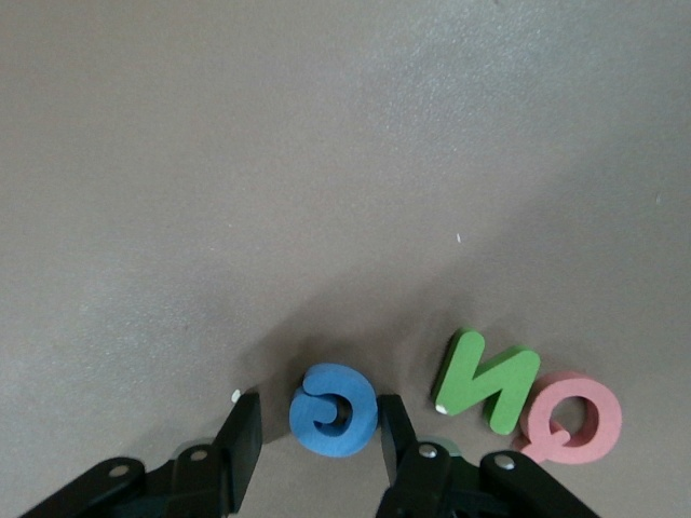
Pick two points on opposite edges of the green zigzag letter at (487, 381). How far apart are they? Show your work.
Actual span ≈ 3.1 cm
Opposite edges: (443, 365), (527, 396)
Apparent span = √((527 - 443)² + (396 - 365)²) = 90 px
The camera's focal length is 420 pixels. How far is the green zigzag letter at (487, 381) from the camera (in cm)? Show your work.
Depth = focal length × actual span / apparent span = 420 × 3.1 / 90 = 14.5 cm
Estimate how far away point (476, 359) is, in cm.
14.3
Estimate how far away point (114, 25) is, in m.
0.143
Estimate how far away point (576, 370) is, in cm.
15.2
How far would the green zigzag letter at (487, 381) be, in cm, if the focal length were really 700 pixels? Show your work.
Depth = focal length × actual span / apparent span = 700 × 3.1 / 90 = 24.1 cm
